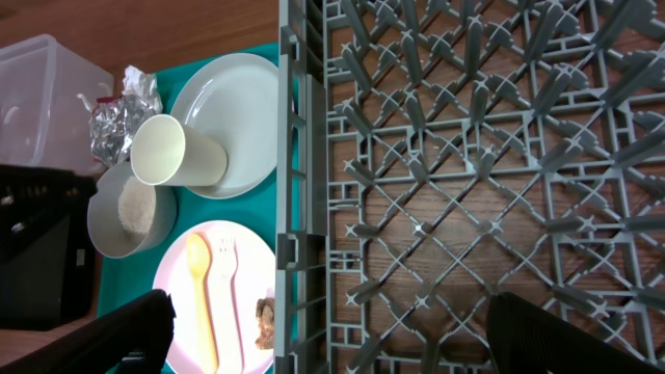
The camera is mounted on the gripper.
Quick one: depth of point (253, 323)?
A) 24.8 cm B) 37.6 cm
B
I want to know how far point (123, 316) is from the camera.
A) 13.2 cm B) 23.2 cm C) 7.5 cm
C
Let me know the depth of point (457, 298).
A) 47.5 cm B) 30.5 cm C) 19.6 cm D) 73.9 cm
B
